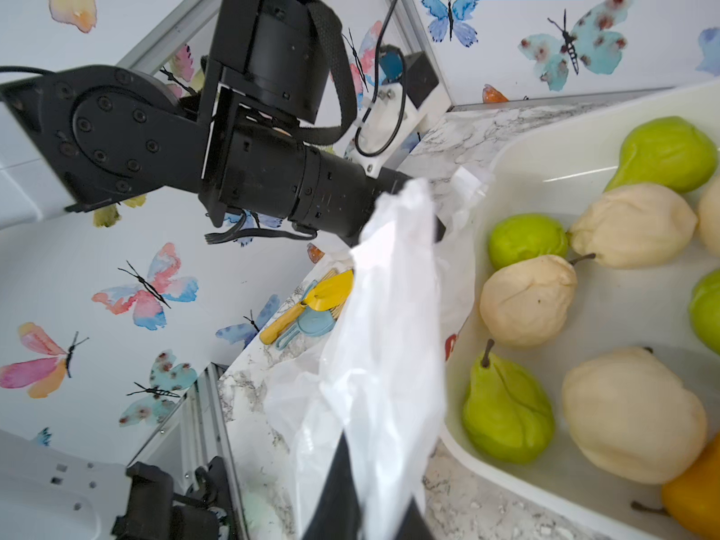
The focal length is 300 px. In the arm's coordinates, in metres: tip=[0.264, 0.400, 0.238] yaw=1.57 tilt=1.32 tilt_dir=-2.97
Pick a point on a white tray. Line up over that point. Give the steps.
White tray: at (575, 159)
Going straight down, the gripper lands at: (519, 536)
Gap right in the image: about 0.184 m
Gap up in the image: about 0.310 m
Image right, in the arm's axes = (cos(yaw), sin(yaw)) = (cos(1.57), sin(1.57)) = (0.001, 1.000)
Image up, in the arm's axes = (-sin(yaw), cos(yaw)) = (-1.000, 0.001)
Move = gap right * image right + gap up * image up = 0.184 * (0.001, 1.000) + 0.310 * (-1.000, 0.001) = (-0.310, 0.184) m
New position = tip + move = (0.264, 0.400) + (-0.310, 0.184) = (-0.046, 0.584) m
Distance to move = sqrt((-0.310)^2 + 0.184^2) = 0.360 m
Lined up to begin with (within 0.02 m)? 0.360 >= 0.02, so no
